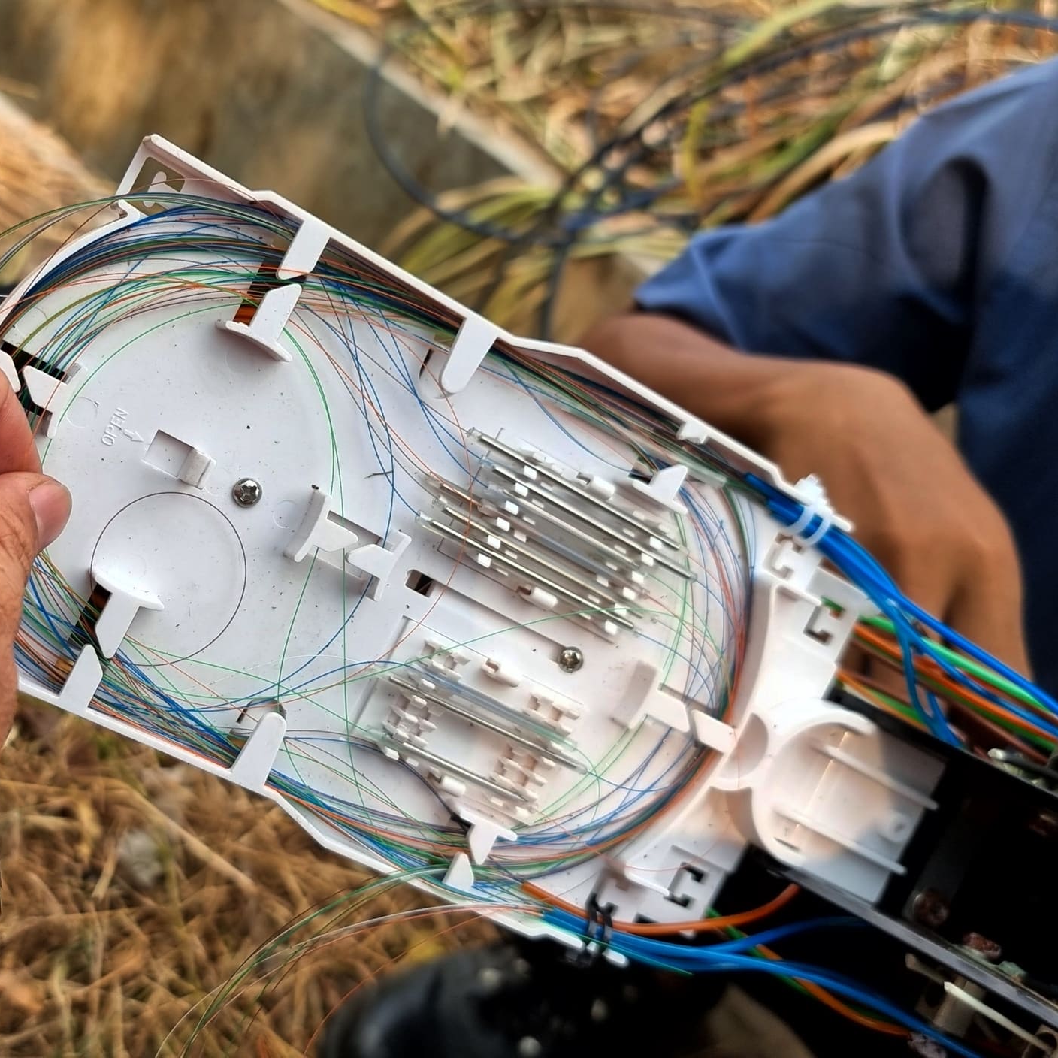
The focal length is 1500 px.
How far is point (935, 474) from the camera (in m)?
0.351
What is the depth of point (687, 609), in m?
0.301
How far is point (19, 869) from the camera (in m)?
0.371
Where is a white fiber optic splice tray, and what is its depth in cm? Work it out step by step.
Position in the image: (428, 574)
Endpoints: (0, 310), (894, 867)
Size in the image = sqrt((894 - 0)**2 + (867 - 310)**2) = 1053 px
Real size ~ 20.1 cm
Depth = focal length * real size / size in the image = 1500 * 20.1 / 1053 = 28.6 cm
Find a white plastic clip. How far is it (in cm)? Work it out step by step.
Position in the image: (283, 294)
Endpoints: (255, 343), (321, 222)
Size in the image = sqrt((321 - 255)**2 + (343 - 222)**2) = 138 px
Real size ~ 2.5 cm
Depth = focal length * real size / size in the image = 1500 * 2.5 / 138 = 27.2 cm
